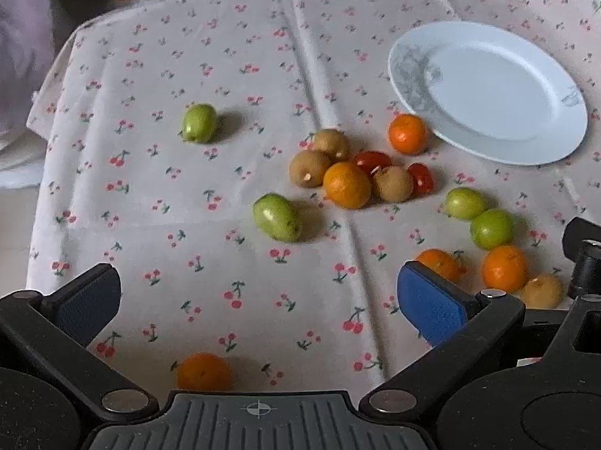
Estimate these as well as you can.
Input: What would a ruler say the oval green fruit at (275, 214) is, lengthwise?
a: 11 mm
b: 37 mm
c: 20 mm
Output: b
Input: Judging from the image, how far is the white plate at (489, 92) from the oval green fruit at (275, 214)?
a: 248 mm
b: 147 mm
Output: a
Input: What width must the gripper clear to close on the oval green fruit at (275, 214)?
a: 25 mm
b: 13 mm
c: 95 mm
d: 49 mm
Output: a
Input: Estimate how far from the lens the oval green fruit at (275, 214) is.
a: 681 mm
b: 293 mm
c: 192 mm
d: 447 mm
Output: b
